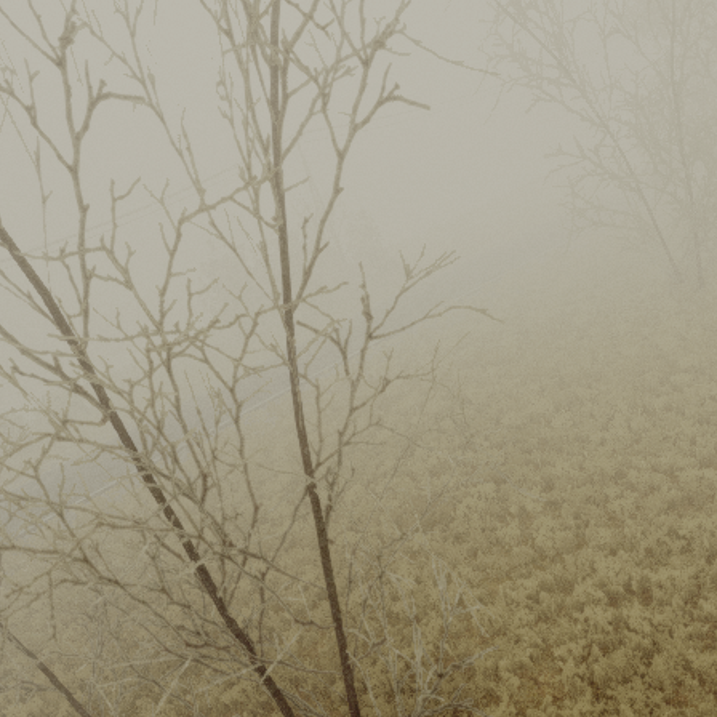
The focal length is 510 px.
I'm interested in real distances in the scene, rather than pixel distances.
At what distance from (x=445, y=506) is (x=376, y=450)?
14.6 feet

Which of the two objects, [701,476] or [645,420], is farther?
[645,420]

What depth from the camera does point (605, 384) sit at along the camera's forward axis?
1394 centimetres

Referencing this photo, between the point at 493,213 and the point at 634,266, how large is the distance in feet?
110

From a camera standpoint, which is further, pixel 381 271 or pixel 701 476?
pixel 381 271

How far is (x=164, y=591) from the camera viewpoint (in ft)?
15.6

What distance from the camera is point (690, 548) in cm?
813

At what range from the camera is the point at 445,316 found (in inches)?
958

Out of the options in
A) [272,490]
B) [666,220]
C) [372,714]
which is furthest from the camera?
[666,220]

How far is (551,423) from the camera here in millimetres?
13260

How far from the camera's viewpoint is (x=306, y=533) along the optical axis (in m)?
12.4

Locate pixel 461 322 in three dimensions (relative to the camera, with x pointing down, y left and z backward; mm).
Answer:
(-1465, -4502, -22346)

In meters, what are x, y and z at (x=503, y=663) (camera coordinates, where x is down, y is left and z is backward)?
(4.59, -2.18, -7.29)

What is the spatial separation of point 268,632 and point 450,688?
14.0 ft

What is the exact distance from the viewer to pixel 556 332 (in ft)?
64.0

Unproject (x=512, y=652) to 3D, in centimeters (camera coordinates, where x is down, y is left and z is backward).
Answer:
(451, -237, -746)

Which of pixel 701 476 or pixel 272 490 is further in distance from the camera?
pixel 272 490

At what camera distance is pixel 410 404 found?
17.1 m

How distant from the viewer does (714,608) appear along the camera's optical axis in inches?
276

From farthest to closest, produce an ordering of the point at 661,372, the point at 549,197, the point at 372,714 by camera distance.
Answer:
the point at 549,197 > the point at 661,372 > the point at 372,714

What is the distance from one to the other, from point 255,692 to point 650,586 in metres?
6.84

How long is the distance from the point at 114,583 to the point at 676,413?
40.2 ft
